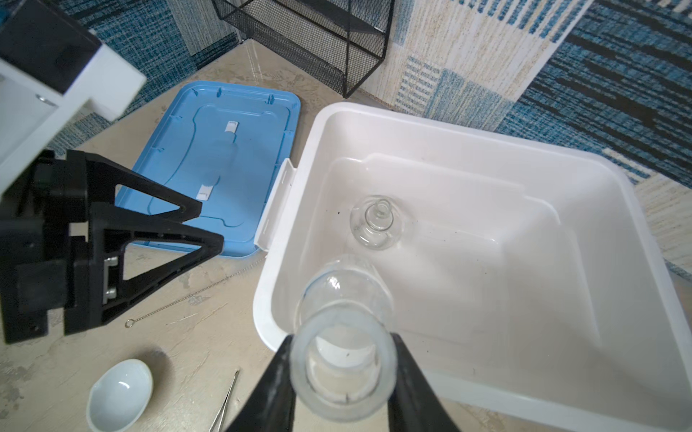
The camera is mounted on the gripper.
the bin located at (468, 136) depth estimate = 10 inches
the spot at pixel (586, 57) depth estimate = 12 inches
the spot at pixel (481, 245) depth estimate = 15 inches
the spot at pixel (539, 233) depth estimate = 12 inches
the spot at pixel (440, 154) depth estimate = 11 inches
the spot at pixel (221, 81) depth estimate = 21 inches
